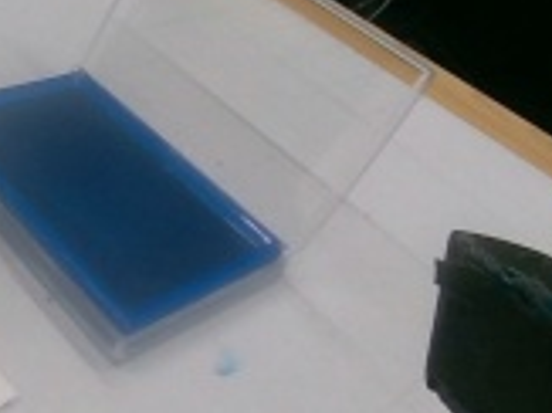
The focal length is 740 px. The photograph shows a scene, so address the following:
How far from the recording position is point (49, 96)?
1.035ft

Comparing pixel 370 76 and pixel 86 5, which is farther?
pixel 86 5

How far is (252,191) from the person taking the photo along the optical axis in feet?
1.077

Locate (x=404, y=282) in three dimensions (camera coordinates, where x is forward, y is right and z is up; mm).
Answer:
(329, 53, -33)

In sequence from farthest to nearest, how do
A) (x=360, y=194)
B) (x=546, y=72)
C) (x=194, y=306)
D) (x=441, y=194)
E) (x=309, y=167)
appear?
(x=546, y=72), (x=441, y=194), (x=360, y=194), (x=309, y=167), (x=194, y=306)

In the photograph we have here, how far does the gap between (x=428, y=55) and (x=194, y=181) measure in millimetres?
1755

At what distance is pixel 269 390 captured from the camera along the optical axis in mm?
254

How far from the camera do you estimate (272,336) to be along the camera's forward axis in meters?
0.274

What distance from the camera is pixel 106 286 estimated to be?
0.795 feet

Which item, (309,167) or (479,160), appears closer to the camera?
(309,167)

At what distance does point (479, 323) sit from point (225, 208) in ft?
0.683

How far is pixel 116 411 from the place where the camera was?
0.223m

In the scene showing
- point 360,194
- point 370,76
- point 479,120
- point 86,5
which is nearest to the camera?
point 370,76

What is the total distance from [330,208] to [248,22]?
0.082 m

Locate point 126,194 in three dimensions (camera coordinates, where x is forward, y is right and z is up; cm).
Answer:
(28.2, -5.8, 0.5)

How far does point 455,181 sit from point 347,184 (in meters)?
0.139

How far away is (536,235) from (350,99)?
0.158 meters

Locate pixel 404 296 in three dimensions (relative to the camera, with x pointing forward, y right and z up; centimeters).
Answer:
(32.2, 5.2, -3.8)

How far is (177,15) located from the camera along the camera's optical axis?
321 mm

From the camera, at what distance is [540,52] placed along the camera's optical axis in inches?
69.23

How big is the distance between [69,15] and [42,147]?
0.151m

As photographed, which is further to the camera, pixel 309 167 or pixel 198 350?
pixel 309 167

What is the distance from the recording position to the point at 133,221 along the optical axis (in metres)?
0.272
